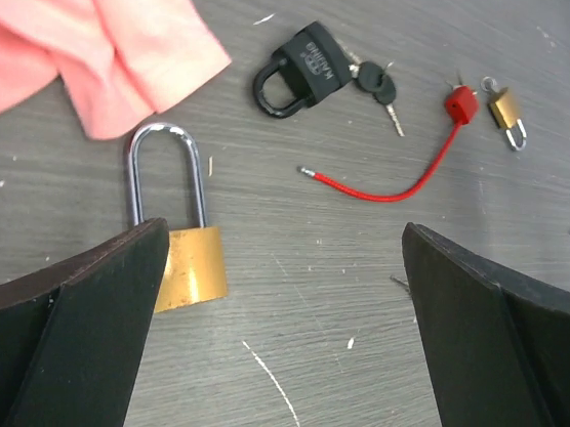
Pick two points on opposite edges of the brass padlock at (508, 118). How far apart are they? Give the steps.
True span ≈ 10.7 cm
Edges: (489, 77), (522, 149)
Span in pixels = √((522 − 489)² + (149 − 77)²) = 79 px
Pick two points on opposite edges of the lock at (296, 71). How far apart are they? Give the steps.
True span ≈ 5.0 cm
Edges: (279, 49), (318, 101)
Span in pixels = √((318 − 279)² + (101 − 49)²) = 65 px
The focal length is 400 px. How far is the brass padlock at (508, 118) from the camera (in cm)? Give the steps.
Depth = focal length × true span ÷ span in pixels = 400 × 10.7 ÷ 79 = 54.2 cm
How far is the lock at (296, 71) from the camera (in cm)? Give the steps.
Depth = focal length × true span ÷ span in pixels = 400 × 5.0 ÷ 65 = 30.8 cm
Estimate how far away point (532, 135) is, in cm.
56.4
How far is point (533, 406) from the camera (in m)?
0.073
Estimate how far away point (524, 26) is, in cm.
61.7
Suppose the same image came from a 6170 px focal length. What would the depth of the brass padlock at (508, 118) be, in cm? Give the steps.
Depth = focal length × true span ÷ span in pixels = 6170 × 10.7 ÷ 79 = 835.7 cm
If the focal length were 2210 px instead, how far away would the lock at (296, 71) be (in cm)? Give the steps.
Depth = focal length × true span ÷ span in pixels = 2210 × 5.0 ÷ 65 = 170.0 cm
